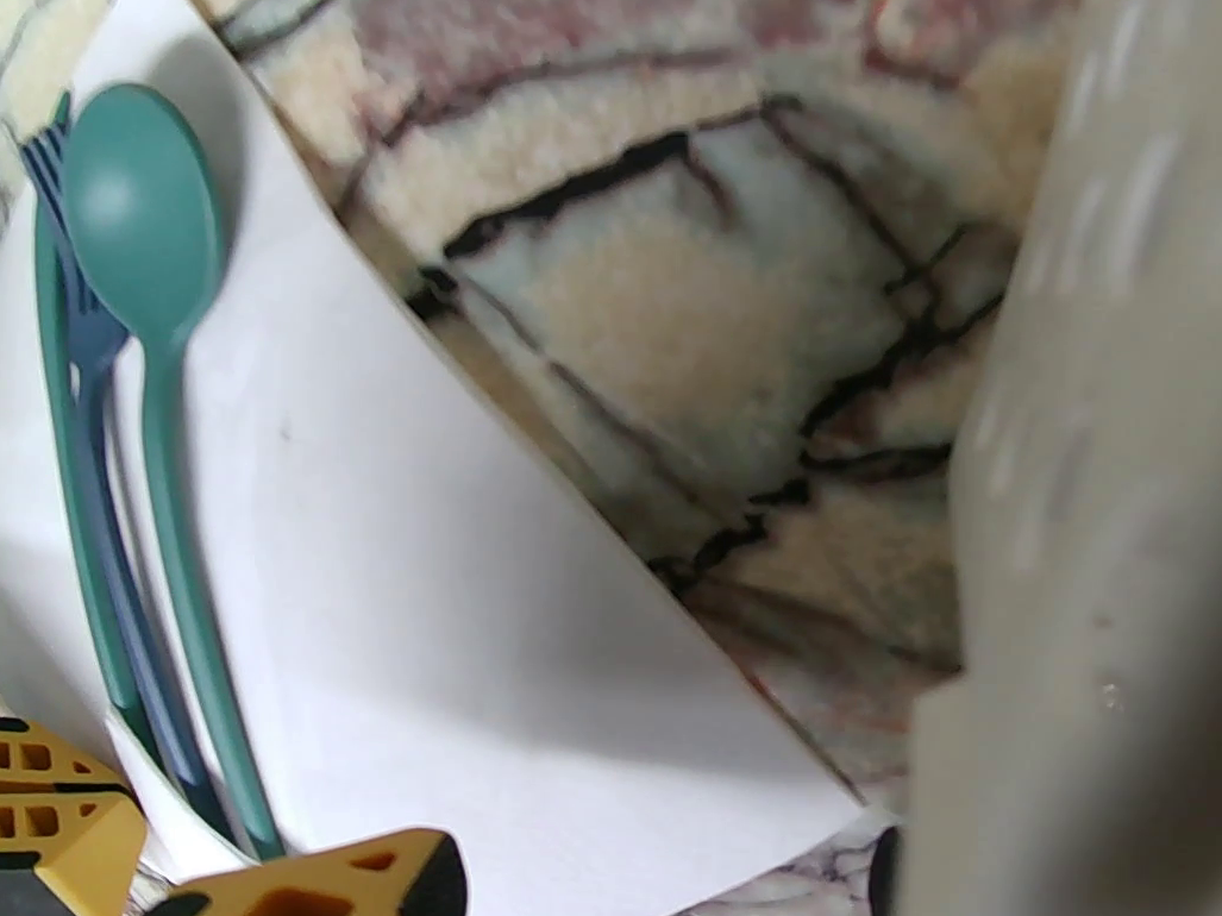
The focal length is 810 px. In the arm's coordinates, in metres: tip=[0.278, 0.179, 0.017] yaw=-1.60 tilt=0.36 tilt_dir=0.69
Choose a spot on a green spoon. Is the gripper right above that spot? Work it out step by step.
Green spoon: pixel (138, 199)
Going straight down, the gripper lands at: (719, 744)
Error right in the picture ~ -0.090 m
Error up in the picture ~ 0.079 m
Picture right, in the arm's axes = (cos(yaw), sin(yaw)) = (cos(-1.60), sin(-1.60)) = (-0.029, -1.000)
Picture up, in the arm's axes = (-sin(yaw), cos(yaw)) = (1.000, -0.029)
Move = error right * picture right + error up * picture up = -0.090 * (-0.029, -1.000) + 0.079 * (1.000, -0.029) = (0.082, 0.088) m
New position = tip + move = (0.278, 0.179) + (0.082, 0.088) = (0.360, 0.267) m
Length of the move = sqrt(0.082**2 + 0.088**2) = 0.120 m
Lined up (within 0.02 m)? 0.120 >= 0.02, so no
